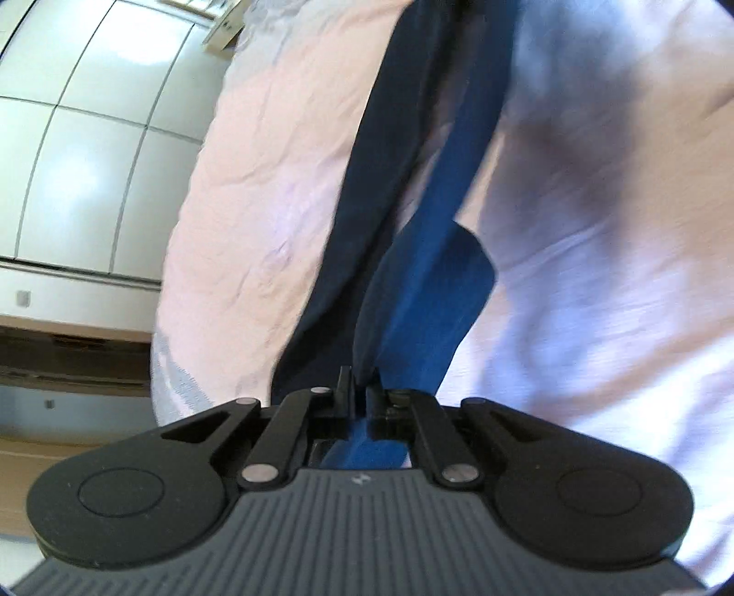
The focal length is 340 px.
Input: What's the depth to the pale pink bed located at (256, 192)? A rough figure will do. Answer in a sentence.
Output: From the viewpoint of this photo, the pale pink bed located at (256, 192) is 0.63 metres away.
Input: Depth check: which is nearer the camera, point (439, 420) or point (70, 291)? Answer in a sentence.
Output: Looking at point (439, 420) and point (70, 291), what sits nearer the lens is point (439, 420).
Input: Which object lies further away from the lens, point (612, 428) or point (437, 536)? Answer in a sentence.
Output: From the camera's viewpoint, the farther of point (612, 428) and point (437, 536) is point (612, 428).
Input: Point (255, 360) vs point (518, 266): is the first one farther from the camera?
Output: Yes.
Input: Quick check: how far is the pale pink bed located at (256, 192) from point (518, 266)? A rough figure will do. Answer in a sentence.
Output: The vector from the pale pink bed located at (256, 192) to point (518, 266) has a length of 0.53 metres.
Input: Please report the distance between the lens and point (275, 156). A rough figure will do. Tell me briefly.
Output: In camera coordinates, point (275, 156) has a depth of 0.60 metres.
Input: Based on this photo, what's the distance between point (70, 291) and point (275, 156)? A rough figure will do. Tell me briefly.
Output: Point (70, 291) and point (275, 156) are 1.43 metres apart.
